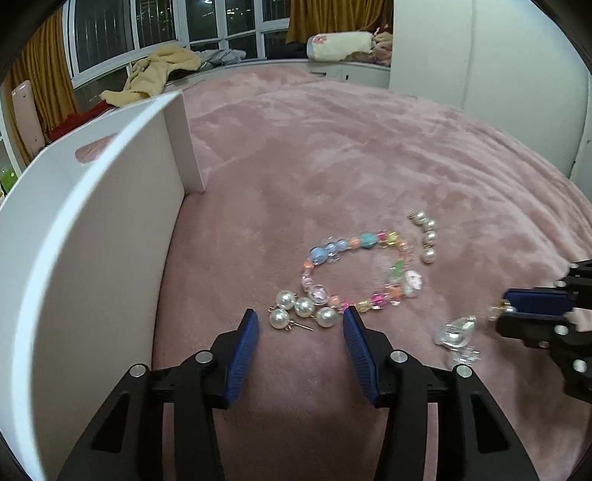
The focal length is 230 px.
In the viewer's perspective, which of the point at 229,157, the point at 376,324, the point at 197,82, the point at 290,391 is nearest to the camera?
the point at 290,391

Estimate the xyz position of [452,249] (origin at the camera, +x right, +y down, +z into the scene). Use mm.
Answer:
(124, 5, 152)

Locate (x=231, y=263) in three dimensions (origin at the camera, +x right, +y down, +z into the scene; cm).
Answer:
(-4.3, 1.5, 14.8)

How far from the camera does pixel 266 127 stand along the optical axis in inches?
11.36

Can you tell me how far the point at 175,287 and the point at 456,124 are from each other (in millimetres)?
537

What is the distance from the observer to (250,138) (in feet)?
0.876

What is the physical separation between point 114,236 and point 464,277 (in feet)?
0.711

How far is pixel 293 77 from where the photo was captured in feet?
1.842

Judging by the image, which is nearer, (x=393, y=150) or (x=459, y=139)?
(x=393, y=150)

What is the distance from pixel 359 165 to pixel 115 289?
0.758 ft

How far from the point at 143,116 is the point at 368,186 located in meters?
0.188

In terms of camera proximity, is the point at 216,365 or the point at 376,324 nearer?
the point at 216,365

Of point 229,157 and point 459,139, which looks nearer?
point 229,157

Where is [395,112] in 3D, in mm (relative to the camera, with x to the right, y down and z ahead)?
(194, -258, 374)

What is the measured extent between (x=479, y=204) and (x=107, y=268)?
0.986 feet

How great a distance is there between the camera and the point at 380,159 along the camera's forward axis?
236mm

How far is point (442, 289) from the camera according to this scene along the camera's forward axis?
5.17 inches

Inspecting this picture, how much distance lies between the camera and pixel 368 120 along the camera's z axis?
1.082 feet

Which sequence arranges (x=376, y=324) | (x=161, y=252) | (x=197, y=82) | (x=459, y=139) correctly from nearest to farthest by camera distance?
(x=376, y=324) < (x=161, y=252) < (x=459, y=139) < (x=197, y=82)

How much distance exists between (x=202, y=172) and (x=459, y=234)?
25.3 cm

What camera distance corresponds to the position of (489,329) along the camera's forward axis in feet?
0.341

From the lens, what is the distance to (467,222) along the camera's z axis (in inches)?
6.65

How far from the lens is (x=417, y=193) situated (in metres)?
0.197
